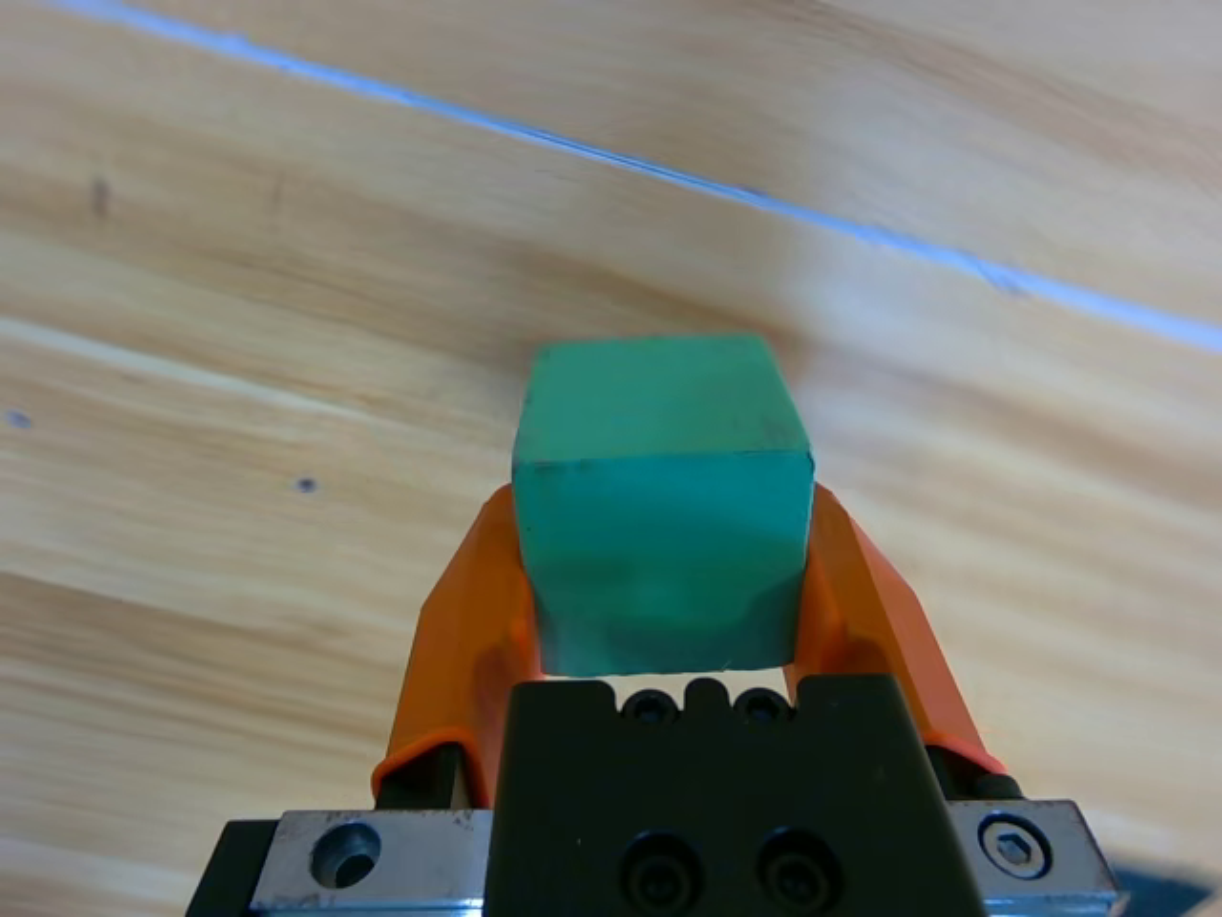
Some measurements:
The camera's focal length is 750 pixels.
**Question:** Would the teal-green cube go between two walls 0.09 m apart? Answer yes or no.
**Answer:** Yes

